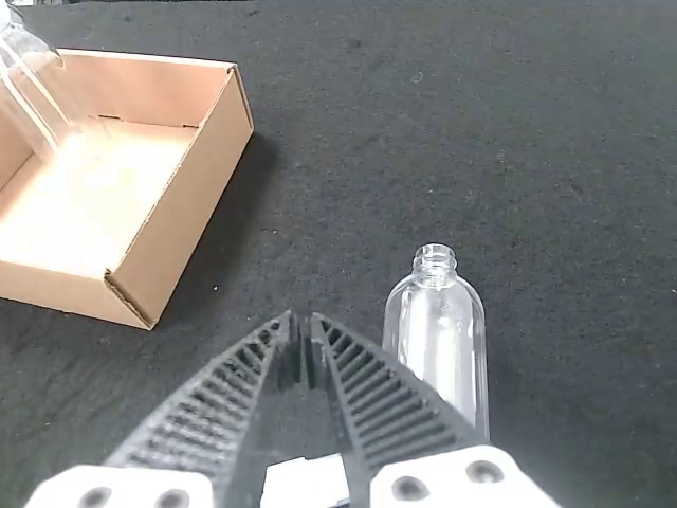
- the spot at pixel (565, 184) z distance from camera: 0.27 meters
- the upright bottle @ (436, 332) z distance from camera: 0.19 meters
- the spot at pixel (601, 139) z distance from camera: 0.28 meters
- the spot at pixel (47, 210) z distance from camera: 0.30 meters
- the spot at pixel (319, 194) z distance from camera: 0.28 meters
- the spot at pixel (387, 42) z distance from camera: 0.35 meters
